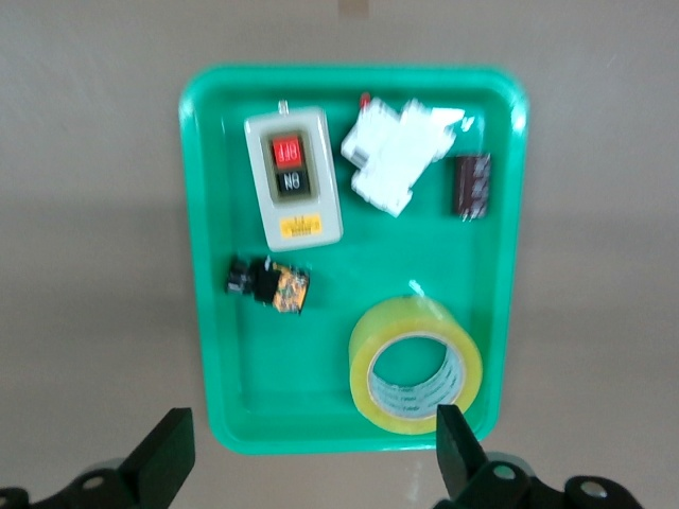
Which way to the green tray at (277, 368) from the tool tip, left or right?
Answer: left
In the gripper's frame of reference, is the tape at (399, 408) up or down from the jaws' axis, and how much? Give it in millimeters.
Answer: 88 millimetres down
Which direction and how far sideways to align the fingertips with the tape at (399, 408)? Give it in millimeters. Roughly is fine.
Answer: 60 millimetres right
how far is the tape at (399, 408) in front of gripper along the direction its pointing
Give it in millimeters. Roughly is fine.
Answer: 193 millimetres
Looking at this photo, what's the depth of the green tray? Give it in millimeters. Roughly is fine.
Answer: 387 millimetres
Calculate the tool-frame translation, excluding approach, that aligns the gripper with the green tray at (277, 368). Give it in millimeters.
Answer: 52 millimetres left, 60 millimetres down
